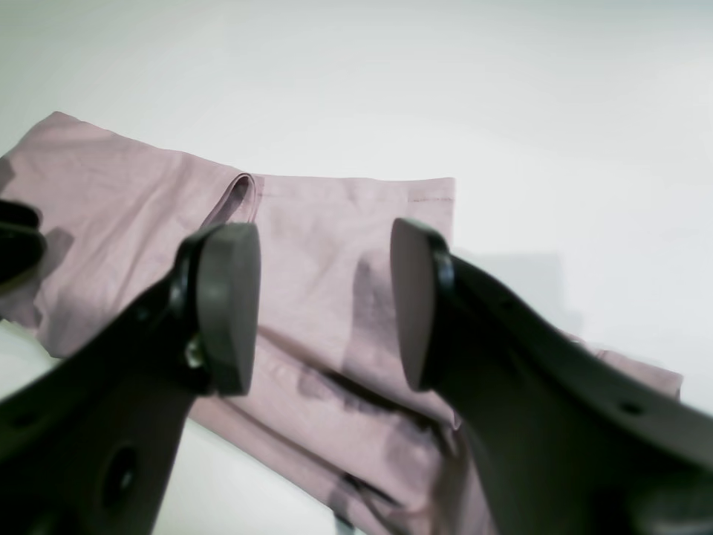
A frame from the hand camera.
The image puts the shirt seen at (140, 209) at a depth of 0.263 metres.
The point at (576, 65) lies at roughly 0.281 metres from the camera.
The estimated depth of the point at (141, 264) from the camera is 0.253 metres.
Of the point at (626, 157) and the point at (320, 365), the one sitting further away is the point at (626, 157).
